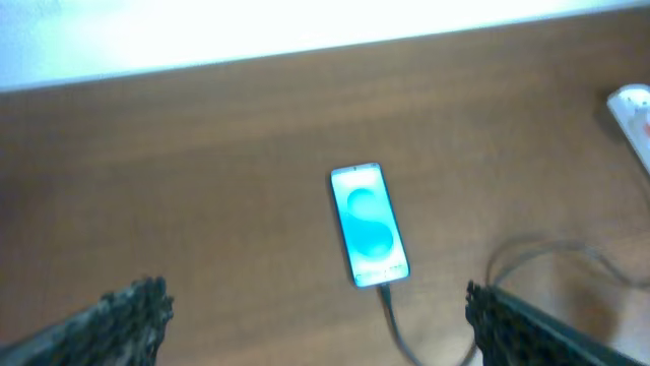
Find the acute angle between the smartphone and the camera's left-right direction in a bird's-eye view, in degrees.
78 degrees
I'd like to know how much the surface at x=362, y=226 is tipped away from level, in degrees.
3 degrees
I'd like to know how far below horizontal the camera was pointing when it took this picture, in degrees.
69 degrees
